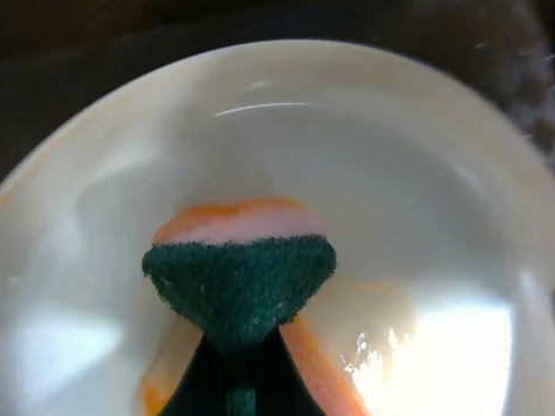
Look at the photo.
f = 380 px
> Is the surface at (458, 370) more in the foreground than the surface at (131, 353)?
Nope.
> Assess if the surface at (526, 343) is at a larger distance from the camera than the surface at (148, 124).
Yep.
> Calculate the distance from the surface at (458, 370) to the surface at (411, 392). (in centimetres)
About 1.7 cm.
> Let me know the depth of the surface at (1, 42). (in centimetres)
About 9.3 cm.
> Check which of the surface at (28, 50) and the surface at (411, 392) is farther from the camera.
The surface at (411, 392).
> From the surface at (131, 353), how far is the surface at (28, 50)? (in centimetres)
About 8.6 cm.
